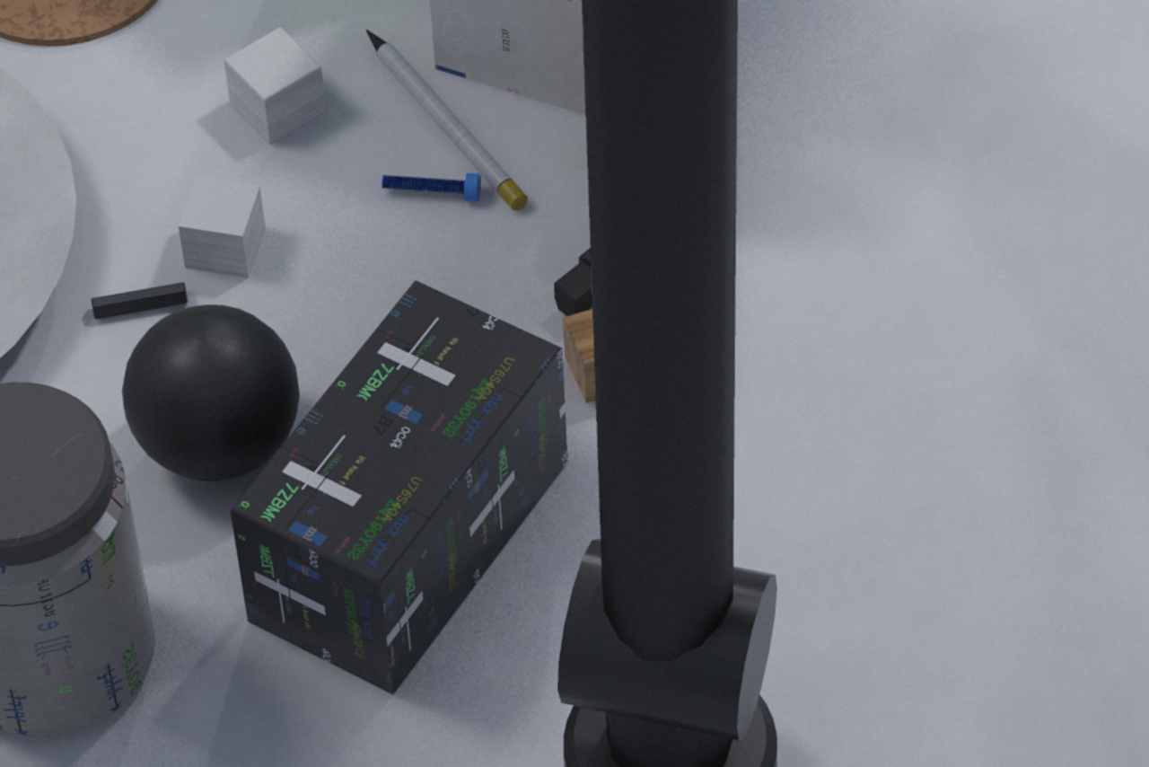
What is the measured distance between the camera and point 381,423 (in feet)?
4.969

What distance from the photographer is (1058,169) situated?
167.4 centimetres

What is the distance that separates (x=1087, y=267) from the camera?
1.643m

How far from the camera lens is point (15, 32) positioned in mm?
1730

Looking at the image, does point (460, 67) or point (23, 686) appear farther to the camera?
point (460, 67)

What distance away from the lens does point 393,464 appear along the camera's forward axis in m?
1.503

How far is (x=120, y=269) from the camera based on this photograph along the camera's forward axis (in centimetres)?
165.6

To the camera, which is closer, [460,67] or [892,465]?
[892,465]

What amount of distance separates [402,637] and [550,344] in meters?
0.121

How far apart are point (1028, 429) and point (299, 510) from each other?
29.2 cm

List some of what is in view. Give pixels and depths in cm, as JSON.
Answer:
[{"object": "pen", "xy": [449, 123], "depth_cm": 168.7}, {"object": "box", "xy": [401, 486], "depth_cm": 149.7}]

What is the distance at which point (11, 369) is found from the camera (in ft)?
5.336

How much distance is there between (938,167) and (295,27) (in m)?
0.275

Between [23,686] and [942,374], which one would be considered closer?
[23,686]

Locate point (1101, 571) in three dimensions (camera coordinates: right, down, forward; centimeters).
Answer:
(19.6, 7.0, 155.3)

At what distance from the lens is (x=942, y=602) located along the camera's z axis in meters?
1.547

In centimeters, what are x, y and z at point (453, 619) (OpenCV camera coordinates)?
(-4.5, 8.7, 154.8)

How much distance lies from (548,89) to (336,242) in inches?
4.34
